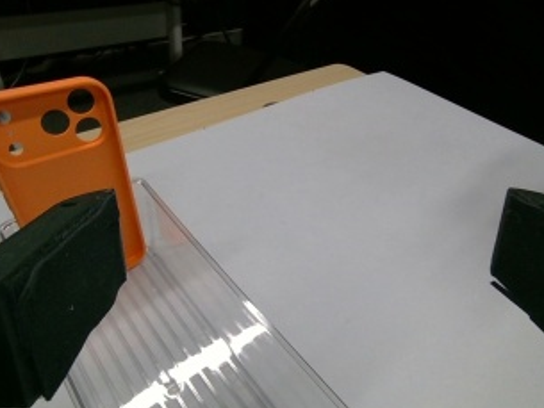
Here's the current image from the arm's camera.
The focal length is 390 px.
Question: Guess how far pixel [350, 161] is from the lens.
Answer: 18.8 inches

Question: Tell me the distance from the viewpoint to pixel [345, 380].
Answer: 10.7 inches

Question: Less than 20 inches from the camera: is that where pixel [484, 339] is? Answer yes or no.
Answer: yes

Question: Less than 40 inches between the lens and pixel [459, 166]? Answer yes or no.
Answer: yes

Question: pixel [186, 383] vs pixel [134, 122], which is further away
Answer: pixel [134, 122]

